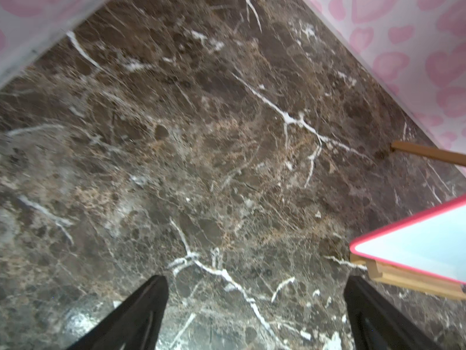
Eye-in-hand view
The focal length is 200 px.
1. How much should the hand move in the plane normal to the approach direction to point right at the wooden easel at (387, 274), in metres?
0.168 m to the right and 0.130 m down.
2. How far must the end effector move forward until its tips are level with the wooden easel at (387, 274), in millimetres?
Roughly 106 mm.
